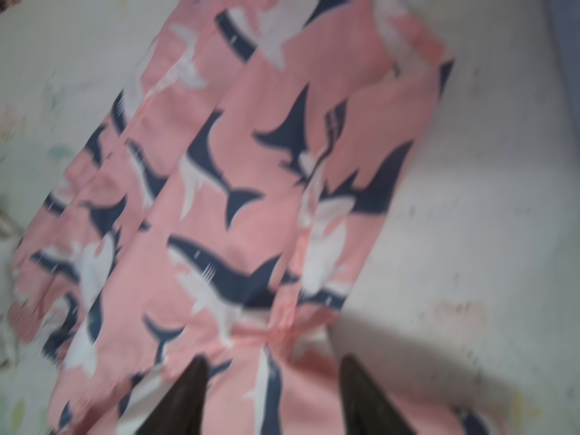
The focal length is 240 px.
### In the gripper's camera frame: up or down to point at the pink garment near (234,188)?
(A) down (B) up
(B) up

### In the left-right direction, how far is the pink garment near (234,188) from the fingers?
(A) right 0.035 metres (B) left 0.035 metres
(B) left 0.035 metres

